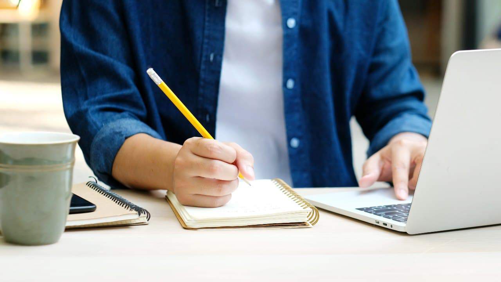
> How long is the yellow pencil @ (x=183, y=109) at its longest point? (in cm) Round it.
Approx. 18 centimetres
